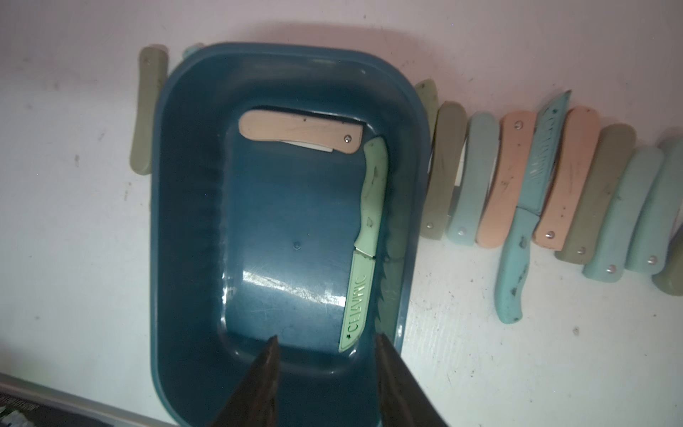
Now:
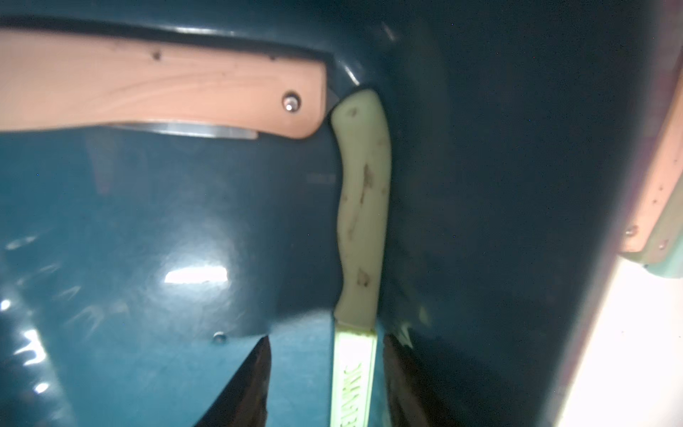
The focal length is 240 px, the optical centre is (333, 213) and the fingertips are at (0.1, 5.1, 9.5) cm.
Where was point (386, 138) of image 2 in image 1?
[385, 156]
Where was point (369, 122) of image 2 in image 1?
[378, 149]
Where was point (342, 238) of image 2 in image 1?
[362, 200]
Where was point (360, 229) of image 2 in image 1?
[370, 196]
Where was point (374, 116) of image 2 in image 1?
[381, 147]
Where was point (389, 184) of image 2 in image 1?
[386, 177]
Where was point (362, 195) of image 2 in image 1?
[372, 180]
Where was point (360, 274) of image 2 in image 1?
[368, 220]
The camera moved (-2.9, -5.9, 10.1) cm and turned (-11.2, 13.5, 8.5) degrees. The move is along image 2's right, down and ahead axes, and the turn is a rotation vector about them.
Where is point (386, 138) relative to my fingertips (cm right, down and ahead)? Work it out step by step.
Same point in image 1: (385, 156)
Lens distortion: small
Corrected for the turn = (385, 156) rotated by (11.2, -13.5, -8.5) degrees = (316, 102)
Parallax in x = 316 - 386 = -70 px
Pixels from centre = 316 - 333 = -17 px
Depth = (focal length · move right - pixels from centre · move ahead) / parallax = (240 · (-2.9) - (-17) · 10.1) / (-70) = (-696 - (-171.7)) / (-70) = -524.3 / (-70) = 7.5 cm
Right of the camera = (x - centre x) · depth / focal length = (386 - 333) · 7.5 / 240 = 1.7 cm
Down from the camera = (y - centre y) · depth / focal length = (138 - 213) · 7.5 / 240 = -2.3 cm
Offset = (right, down, depth) - fingertips = (1.7, -2.3, 7.5) - (0.1, 5.1, 9.5) = (1.6, -7.4, -2.0) cm
If I closed now, would that point be between the fingertips? no
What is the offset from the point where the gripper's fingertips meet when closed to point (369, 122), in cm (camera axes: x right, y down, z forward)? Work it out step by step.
Same point in image 1: (378, 149)
Lens distortion: small
Corrected for the turn = (378, 149) rotated by (11.2, -13.5, -8.5) degrees = (308, 94)
Parallax in x = 308 - 369 = -61 px
Pixels from centre = 308 - 333 = -25 px
Depth = (focal length · move right - pixels from centre · move ahead) / parallax = (240 · (-2.9) - (-25) · 10.1) / (-61) = (-696 - (-252.5)) / (-61) = -443.5 / (-61) = 7.3 cm
Right of the camera ≈ 1.1 cm
Down from the camera ≈ -2.6 cm
Offset = (right, down, depth) - fingertips = (1.1, -2.6, 7.3) - (0.1, 5.1, 9.5) = (1.0, -7.7, -2.2) cm
If I closed now, would that point be between the fingertips? no
